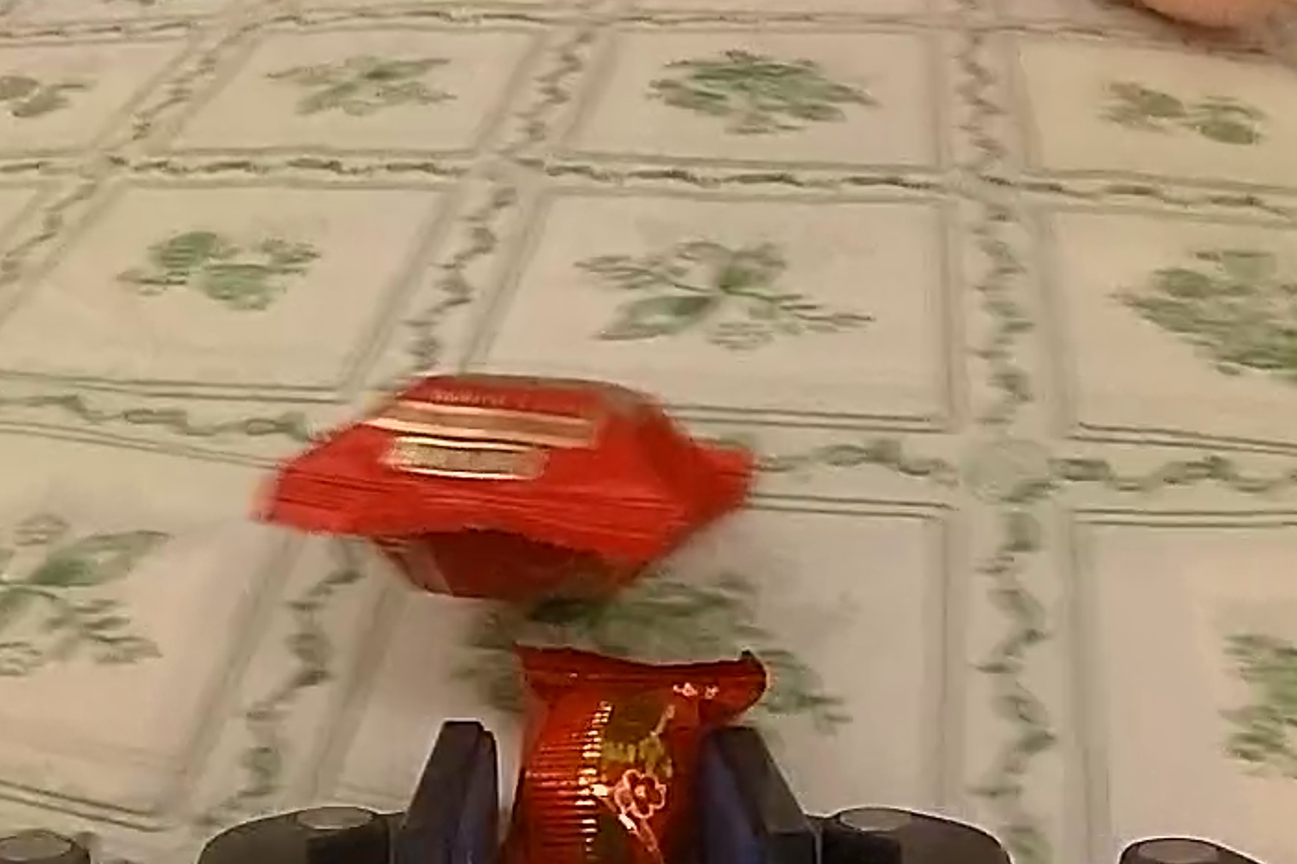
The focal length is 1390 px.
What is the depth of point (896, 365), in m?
0.238
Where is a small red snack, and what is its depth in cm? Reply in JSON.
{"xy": [504, 489], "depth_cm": 16.8}
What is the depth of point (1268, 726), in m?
0.172
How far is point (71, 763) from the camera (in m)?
0.184
